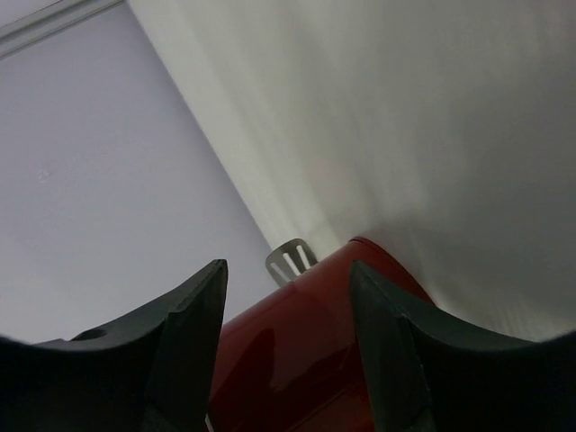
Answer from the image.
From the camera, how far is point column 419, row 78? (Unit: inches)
That's 3.0 inches.
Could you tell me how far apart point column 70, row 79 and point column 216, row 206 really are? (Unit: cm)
It's about 33.3 centimeters.
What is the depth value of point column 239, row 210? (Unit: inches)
Estimated at 29.3 inches.
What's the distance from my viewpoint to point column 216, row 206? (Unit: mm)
The camera is 725 millimeters from point column 216, row 206.
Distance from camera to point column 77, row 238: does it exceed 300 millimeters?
Yes.
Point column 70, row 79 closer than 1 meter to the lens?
Yes.
